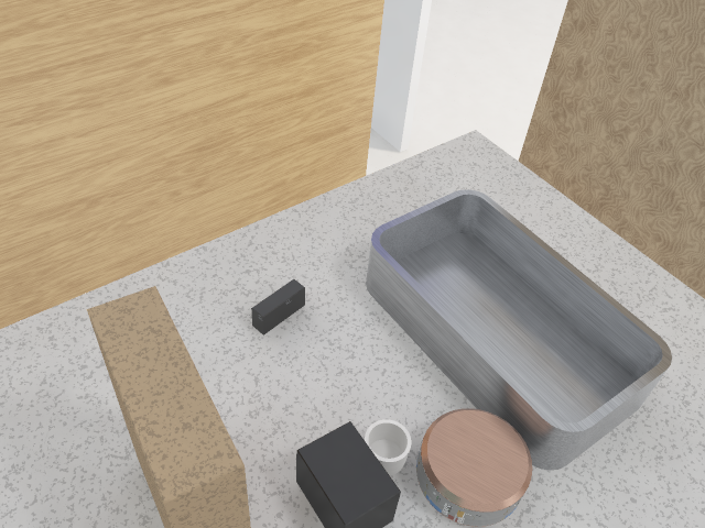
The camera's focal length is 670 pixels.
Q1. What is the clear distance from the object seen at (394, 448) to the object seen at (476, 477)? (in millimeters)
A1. 8

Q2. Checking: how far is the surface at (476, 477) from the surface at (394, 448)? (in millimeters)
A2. 75

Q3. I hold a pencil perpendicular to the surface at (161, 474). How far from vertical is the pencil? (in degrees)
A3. 1

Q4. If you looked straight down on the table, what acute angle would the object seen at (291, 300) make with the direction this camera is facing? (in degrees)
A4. 39

